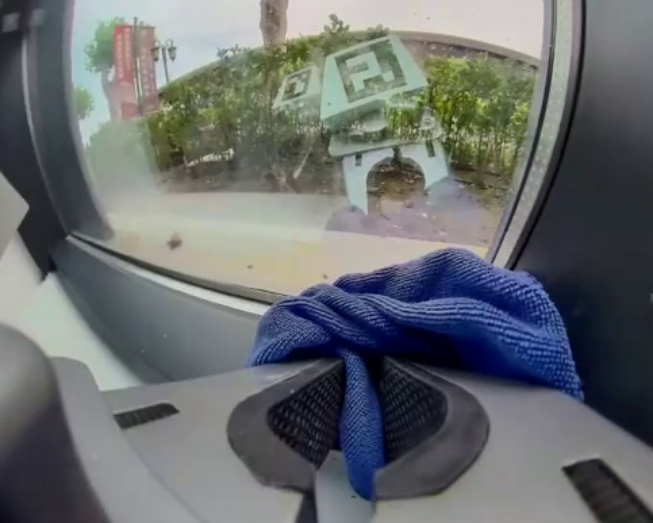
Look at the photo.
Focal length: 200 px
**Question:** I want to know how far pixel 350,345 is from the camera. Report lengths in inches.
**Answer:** 3.7 inches.

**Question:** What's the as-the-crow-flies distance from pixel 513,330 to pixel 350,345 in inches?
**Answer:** 2.7 inches.

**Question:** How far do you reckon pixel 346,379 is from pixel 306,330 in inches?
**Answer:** 1.2 inches.

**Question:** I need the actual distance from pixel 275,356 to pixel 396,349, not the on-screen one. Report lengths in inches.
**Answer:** 2.2 inches.

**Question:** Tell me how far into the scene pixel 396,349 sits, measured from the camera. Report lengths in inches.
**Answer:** 3.5 inches.

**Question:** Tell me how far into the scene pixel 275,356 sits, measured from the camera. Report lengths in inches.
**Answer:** 3.4 inches.

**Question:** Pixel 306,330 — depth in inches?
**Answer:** 3.6 inches.

